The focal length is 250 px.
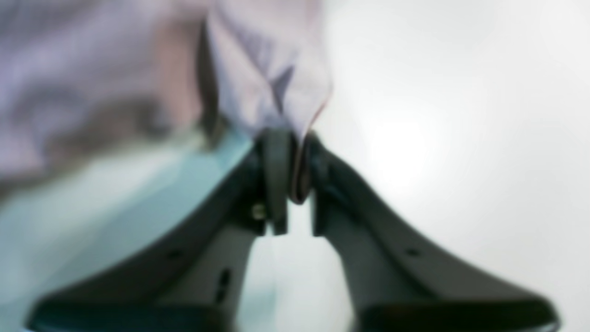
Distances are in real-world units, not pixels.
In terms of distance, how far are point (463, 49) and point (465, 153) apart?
76mm

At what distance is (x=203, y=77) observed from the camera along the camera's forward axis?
13.4 centimetres

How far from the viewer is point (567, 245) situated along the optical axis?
0.191m

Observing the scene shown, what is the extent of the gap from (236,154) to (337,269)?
9.5 centimetres

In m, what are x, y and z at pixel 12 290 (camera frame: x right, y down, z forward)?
(-0.147, 0.064, 0.127)

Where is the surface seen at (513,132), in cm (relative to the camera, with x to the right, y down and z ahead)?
(16.3, -2.6, 18.8)

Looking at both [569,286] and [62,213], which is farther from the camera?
[569,286]

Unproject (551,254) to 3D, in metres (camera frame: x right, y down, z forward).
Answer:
(0.194, 0.067, 0.188)

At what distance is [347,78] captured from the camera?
0.552 feet

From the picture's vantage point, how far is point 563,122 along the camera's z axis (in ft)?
0.641

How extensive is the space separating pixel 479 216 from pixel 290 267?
14.1cm

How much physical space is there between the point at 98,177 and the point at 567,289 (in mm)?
327

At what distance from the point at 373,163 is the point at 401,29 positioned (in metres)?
0.097

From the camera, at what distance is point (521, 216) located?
0.186 m

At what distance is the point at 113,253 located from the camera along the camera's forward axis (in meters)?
0.134

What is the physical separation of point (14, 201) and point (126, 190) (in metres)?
0.058

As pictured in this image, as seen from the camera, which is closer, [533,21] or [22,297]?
[22,297]

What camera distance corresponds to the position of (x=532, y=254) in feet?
0.610

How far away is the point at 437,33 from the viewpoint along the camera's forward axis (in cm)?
18.0

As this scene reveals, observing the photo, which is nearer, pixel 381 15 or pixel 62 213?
pixel 62 213

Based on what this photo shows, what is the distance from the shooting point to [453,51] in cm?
18.2
